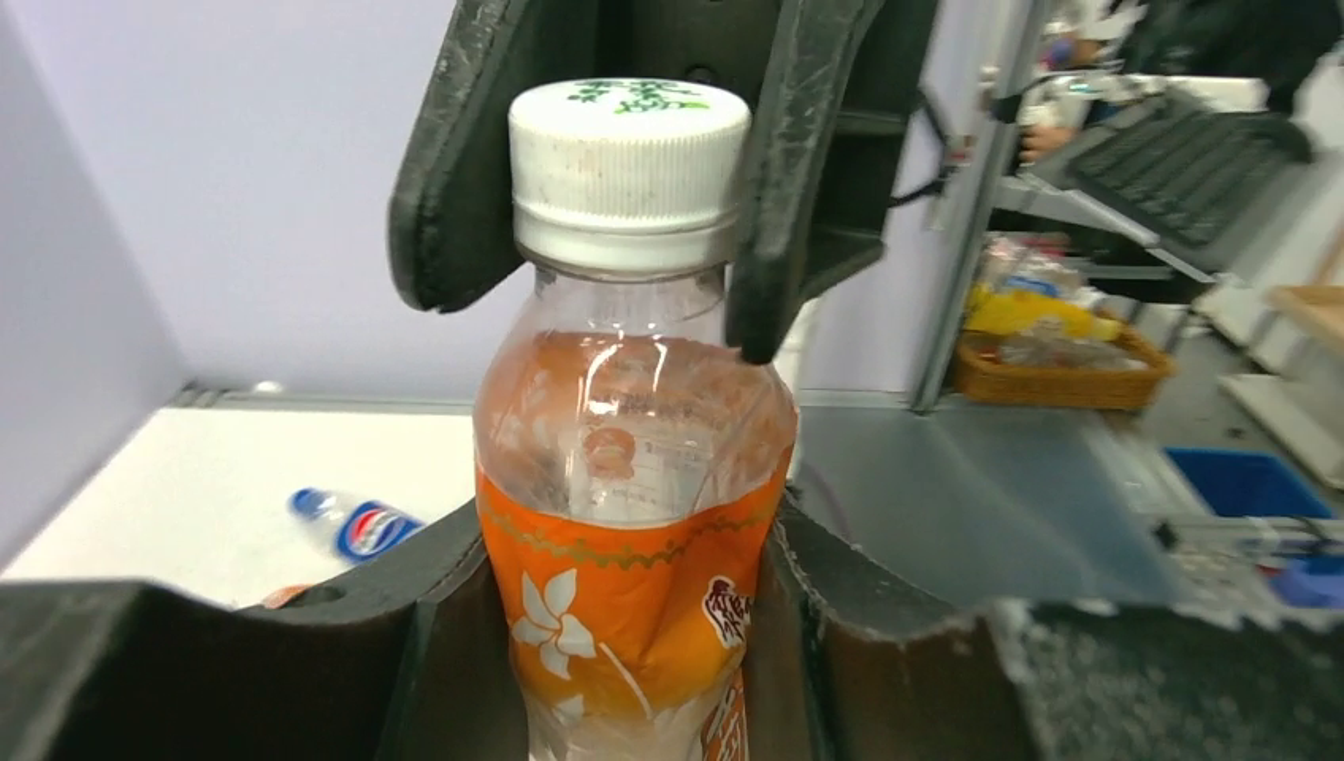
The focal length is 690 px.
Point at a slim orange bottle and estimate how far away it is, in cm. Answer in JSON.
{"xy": [636, 428], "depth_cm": 8.2}
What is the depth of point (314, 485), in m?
0.811
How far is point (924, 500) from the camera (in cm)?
81.0
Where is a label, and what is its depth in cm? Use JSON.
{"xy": [376, 530], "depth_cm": 70.3}
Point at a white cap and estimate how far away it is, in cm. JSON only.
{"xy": [628, 143], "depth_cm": 7.3}
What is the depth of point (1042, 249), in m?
1.108
